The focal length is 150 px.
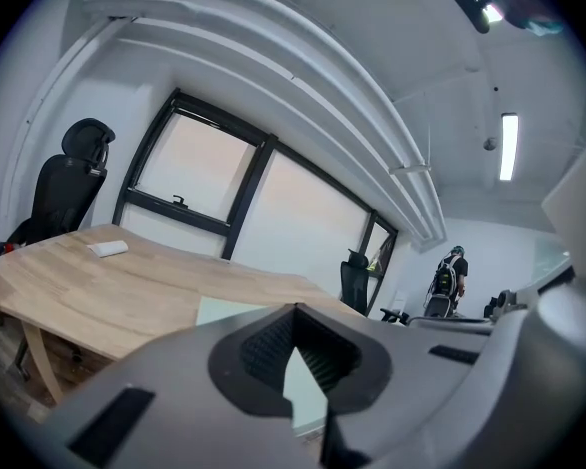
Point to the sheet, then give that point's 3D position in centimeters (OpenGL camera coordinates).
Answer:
(226, 310), at (-15.9, -18.3, -32.4)

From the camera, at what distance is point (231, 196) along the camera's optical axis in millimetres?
1116

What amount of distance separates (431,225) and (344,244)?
1.774 meters

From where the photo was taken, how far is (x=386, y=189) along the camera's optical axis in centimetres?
162.5

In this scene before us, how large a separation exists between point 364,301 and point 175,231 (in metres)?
1.772

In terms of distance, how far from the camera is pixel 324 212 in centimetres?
159.4

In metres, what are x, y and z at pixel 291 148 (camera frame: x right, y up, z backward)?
(-0.012, 0.785, -1.262)

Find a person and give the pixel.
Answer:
[449, 276]

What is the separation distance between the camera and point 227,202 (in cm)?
110.9

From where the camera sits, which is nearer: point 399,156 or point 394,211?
point 399,156

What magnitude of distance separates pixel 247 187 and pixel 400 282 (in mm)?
2916

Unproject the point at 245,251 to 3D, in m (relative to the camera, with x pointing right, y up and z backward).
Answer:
(-0.401, -0.145, -1.237)

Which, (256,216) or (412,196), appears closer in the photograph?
(256,216)

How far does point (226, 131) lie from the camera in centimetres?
98.1

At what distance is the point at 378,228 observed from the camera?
2119 millimetres

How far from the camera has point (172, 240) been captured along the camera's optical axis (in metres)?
0.932

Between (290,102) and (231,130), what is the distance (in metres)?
0.502

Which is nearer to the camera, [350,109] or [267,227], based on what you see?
[350,109]

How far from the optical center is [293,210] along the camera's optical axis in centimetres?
140.5
